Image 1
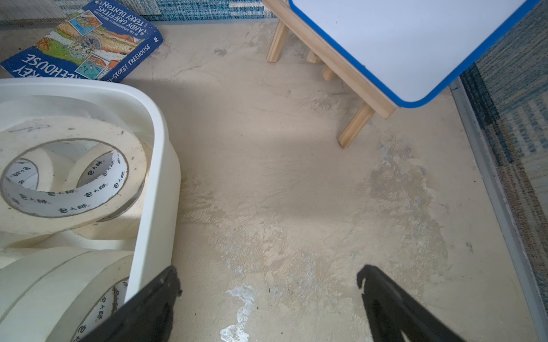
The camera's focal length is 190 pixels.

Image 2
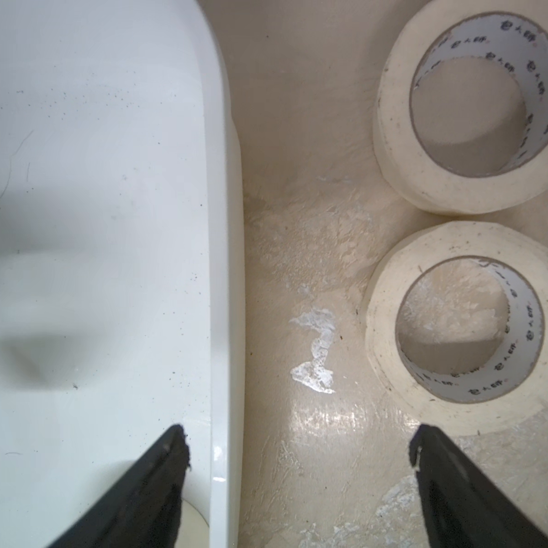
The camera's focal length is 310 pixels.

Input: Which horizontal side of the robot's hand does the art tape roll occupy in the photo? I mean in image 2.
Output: right
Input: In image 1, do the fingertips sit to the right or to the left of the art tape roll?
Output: right
